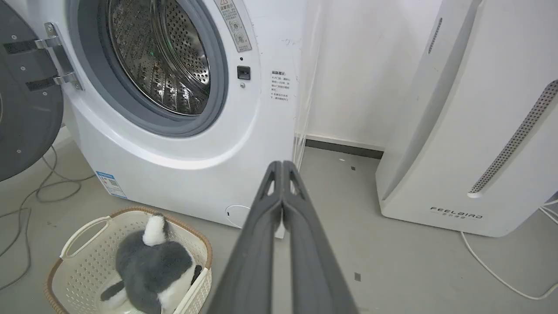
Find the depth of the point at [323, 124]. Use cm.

roughly 95.8 cm

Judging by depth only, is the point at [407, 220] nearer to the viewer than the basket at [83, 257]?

no

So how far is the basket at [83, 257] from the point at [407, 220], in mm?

roughly 891 mm

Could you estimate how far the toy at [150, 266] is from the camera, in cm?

roughly 45.4 cm

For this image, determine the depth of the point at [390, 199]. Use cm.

roughly 66.0 cm

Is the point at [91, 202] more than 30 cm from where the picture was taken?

yes

